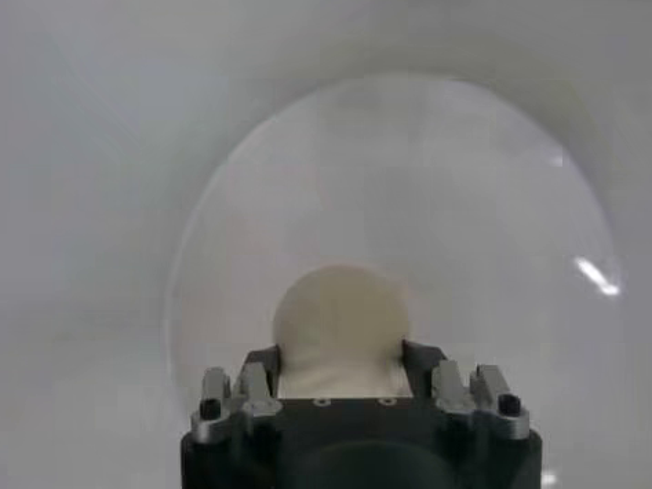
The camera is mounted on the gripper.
> closest to cam between the plate at 223,225 and the point at 637,174?
The plate at 223,225
> depth from camera for the point at 385,35
(in centimetres)
30.9 centimetres
> Estimate how far the plate at 223,225 lies from the point at 389,192 in the physical scene. (in centimetres)
11.0 centimetres
> What depth would a depth sensor at the camera report for the point at 370,256? (in centimetres)
30.3 centimetres
> Estimate the distance from the camera to the point at 389,192. (in centimetres)
30.3 centimetres
> What's the depth to the point at 109,135? (in centimetres)
27.8 centimetres
